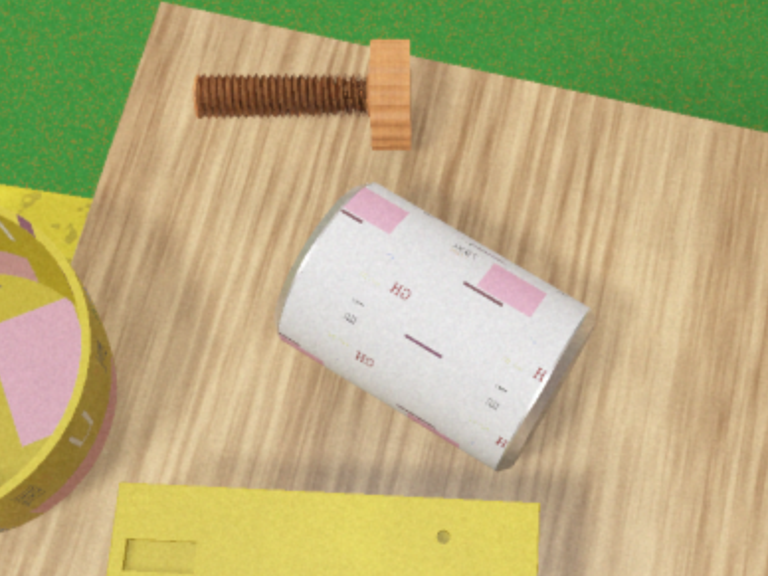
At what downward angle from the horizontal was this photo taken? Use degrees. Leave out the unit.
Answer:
73
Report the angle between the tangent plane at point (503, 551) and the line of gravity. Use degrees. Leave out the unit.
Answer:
90
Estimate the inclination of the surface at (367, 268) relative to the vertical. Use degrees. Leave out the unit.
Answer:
85
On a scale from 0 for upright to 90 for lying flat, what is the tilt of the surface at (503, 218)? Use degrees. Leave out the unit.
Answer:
90
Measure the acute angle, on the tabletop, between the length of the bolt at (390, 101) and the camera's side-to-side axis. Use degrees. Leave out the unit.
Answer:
0
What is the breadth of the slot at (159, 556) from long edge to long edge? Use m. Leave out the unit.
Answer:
0.01
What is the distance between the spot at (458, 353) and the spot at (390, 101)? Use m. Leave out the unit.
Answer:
0.12
